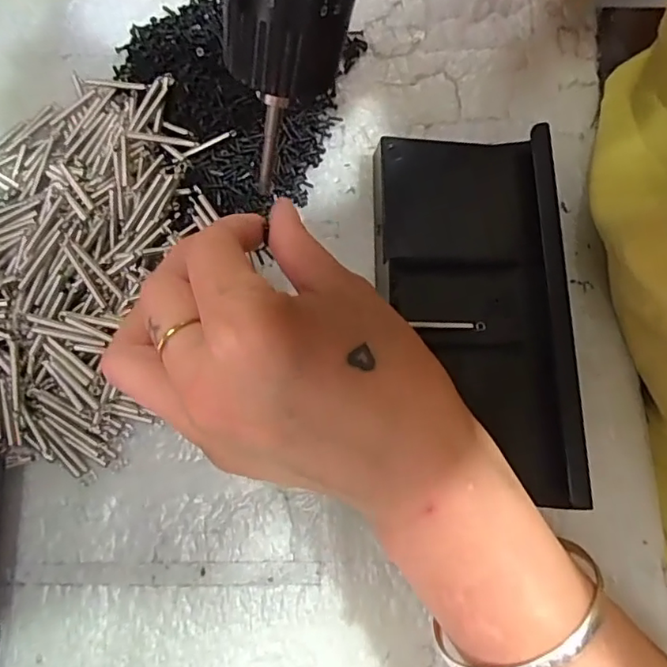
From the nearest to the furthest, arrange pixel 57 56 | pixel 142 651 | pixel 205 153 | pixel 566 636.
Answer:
pixel 566 636 → pixel 142 651 → pixel 205 153 → pixel 57 56

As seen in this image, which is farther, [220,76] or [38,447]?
[220,76]

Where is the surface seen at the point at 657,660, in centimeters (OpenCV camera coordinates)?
(9.7, 9.8, 16.5)

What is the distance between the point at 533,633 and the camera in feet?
0.505

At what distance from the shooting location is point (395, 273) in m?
0.243

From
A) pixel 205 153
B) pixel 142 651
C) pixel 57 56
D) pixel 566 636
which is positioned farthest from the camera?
pixel 57 56

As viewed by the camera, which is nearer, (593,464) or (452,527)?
(452,527)

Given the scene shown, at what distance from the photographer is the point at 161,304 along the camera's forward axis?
0.178m

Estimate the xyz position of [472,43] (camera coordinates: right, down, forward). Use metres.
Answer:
(0.074, -0.154, 0.294)

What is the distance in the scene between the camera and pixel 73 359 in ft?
0.797

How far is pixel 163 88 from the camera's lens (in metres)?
0.267

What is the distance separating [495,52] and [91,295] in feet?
0.777

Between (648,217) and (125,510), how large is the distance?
0.230 meters

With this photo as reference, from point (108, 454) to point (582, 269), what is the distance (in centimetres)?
23.1

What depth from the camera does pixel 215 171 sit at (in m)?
0.270

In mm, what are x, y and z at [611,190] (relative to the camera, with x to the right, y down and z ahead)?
(112, -58, 223)

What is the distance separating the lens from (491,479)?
16.4cm

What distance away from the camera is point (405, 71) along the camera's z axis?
0.291 metres

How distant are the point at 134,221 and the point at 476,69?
0.188 meters

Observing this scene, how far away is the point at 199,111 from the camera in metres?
0.268

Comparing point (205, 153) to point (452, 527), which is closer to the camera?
point (452, 527)

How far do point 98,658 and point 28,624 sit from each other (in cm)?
3.3
